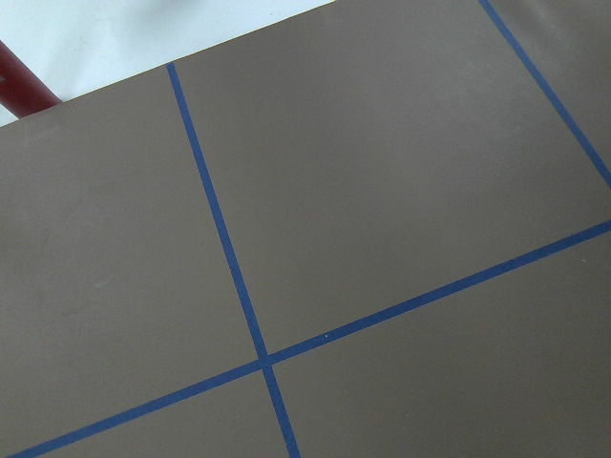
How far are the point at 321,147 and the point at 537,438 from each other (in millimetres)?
358

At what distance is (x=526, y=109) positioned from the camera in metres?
0.50

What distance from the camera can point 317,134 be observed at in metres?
0.52

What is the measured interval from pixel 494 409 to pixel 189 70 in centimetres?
51.5

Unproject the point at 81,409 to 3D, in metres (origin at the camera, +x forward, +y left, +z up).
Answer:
(0.441, 0.223, -0.178)

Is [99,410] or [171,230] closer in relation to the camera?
[99,410]

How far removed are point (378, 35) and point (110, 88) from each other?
1.141 feet

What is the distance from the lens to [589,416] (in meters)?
0.39

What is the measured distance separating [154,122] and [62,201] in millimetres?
143

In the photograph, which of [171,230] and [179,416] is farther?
[171,230]

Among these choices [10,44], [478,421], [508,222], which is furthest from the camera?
[10,44]

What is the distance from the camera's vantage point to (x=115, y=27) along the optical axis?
679 mm

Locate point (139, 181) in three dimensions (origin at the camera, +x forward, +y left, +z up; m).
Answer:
(0.520, 0.194, 0.058)

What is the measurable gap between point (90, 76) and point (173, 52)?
0.13 metres

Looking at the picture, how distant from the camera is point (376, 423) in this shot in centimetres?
41.0

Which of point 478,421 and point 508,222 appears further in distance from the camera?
point 508,222

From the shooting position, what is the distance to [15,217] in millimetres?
522

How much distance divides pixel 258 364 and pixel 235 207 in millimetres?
171

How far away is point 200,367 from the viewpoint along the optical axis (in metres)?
0.44

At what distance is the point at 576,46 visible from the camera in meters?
0.52

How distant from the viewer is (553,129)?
489 mm

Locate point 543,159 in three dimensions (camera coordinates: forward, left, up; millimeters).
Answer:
(478, -256, 77)

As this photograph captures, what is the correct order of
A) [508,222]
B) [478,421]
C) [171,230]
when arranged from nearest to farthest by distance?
[478,421], [508,222], [171,230]
